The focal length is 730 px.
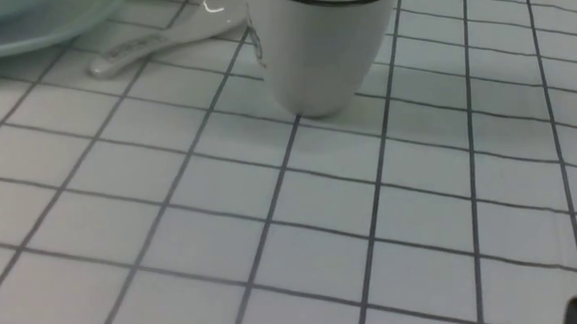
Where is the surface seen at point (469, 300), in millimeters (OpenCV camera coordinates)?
(77, 59, 306)

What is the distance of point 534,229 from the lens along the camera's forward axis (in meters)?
0.342

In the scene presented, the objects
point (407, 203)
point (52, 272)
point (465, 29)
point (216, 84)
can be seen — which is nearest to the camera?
point (52, 272)

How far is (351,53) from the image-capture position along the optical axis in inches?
14.43

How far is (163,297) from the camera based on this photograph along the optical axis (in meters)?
0.299

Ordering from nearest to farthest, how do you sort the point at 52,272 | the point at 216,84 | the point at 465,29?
the point at 52,272 < the point at 216,84 < the point at 465,29

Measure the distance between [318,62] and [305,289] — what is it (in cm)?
12.1

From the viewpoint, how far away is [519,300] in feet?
1.007

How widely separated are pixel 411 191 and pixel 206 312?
0.401 feet

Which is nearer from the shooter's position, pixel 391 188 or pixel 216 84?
pixel 391 188

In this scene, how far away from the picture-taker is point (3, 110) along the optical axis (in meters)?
0.391

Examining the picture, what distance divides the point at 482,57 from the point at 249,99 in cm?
16.3

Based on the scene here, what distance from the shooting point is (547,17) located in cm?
52.3

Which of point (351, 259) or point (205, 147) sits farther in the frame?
point (205, 147)

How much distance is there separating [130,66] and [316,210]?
6.24 inches

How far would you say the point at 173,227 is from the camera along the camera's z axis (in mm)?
331

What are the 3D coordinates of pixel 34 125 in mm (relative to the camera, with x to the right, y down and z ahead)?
(-128, -19, 383)

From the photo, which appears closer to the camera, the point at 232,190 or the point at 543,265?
the point at 543,265

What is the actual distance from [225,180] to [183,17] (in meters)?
0.169

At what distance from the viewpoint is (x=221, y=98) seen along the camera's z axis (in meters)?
0.413

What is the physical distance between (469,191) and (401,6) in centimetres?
20.5

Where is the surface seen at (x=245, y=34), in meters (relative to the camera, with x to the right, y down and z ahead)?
(-0.028, -0.082, 0.471)

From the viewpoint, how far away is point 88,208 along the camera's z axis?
0.338 metres
